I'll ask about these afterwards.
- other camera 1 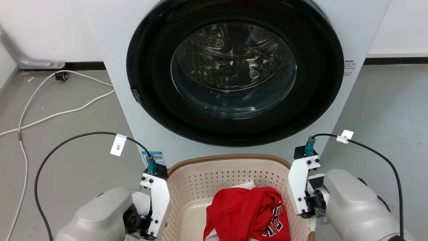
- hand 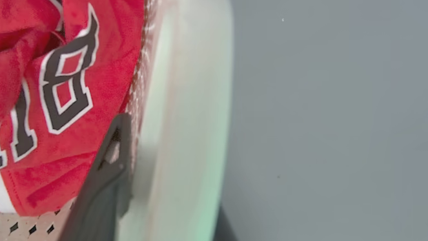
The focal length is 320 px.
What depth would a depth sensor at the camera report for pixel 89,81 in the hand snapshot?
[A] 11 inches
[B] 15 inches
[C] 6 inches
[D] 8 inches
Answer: [C] 6 inches
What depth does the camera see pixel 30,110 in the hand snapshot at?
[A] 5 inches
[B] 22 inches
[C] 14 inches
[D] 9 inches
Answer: [A] 5 inches
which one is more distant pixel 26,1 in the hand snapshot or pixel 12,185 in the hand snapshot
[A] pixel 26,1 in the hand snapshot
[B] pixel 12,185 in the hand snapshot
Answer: [B] pixel 12,185 in the hand snapshot
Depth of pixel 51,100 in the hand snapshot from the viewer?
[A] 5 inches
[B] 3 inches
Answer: [A] 5 inches
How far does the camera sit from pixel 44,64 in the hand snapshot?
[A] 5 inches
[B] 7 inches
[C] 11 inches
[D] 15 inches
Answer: [A] 5 inches
